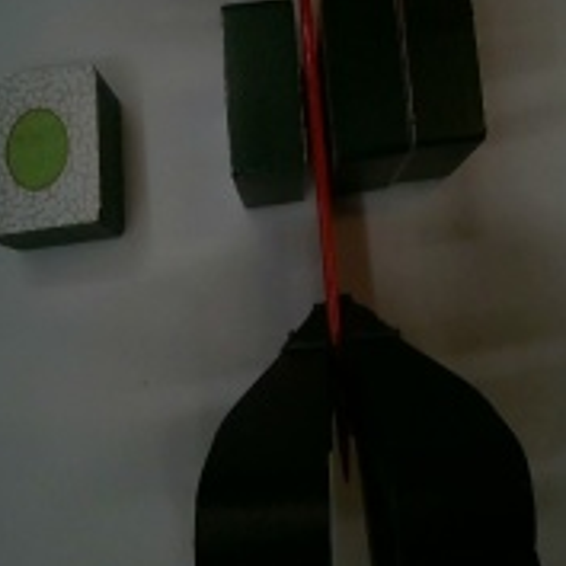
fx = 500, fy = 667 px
Calculate the distance from the surface at (273, 398) to the sushi roll at (356, 87). I need it in cm.

~6.3 cm

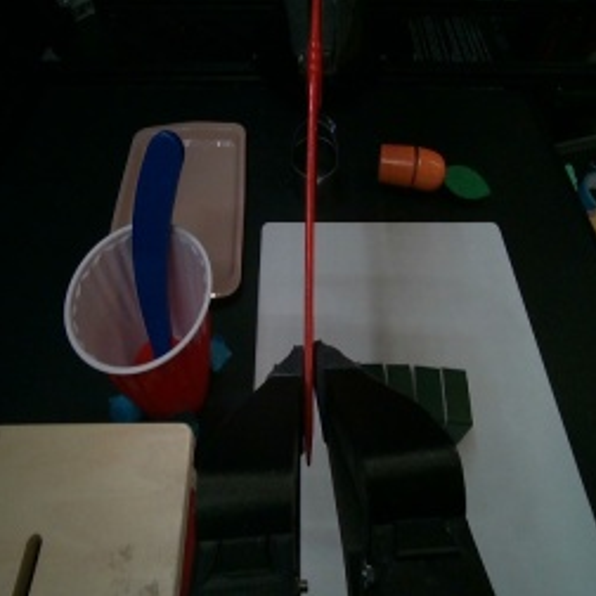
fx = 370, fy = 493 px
Calculate the distance from the surface at (237, 133) to the surface at (545, 143). I need it in cm.

~39.8 cm

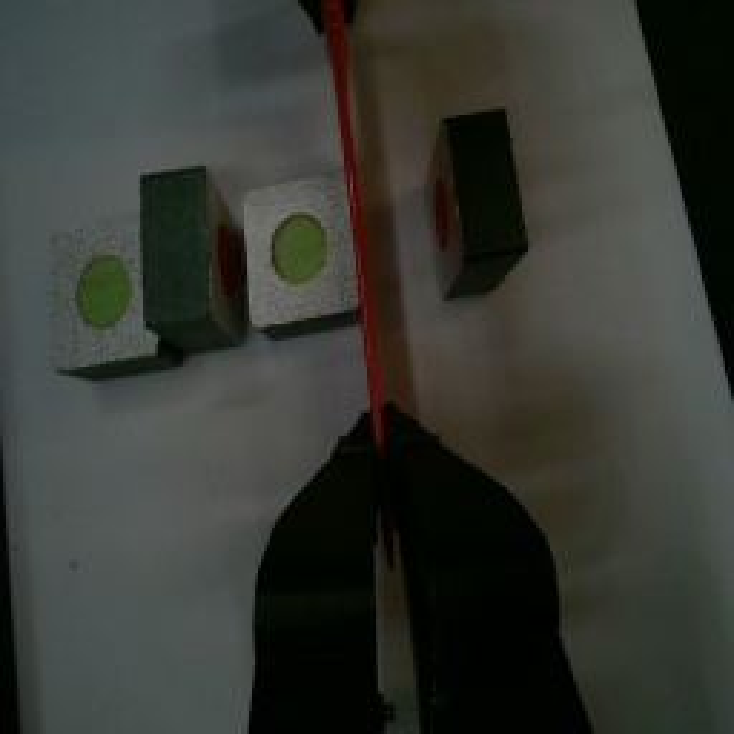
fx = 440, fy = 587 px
Calculate the distance from the surface at (216, 107) to the flat white cutting board at (589, 431). I need it in cm.

~16.4 cm

